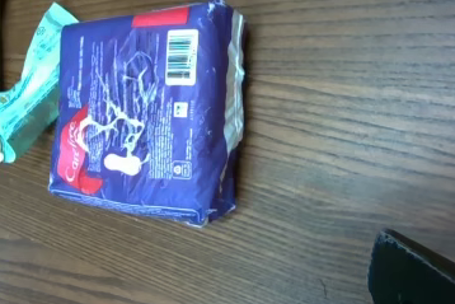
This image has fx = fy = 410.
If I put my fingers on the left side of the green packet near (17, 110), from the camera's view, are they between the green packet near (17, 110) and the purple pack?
no
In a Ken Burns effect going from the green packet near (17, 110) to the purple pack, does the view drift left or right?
right
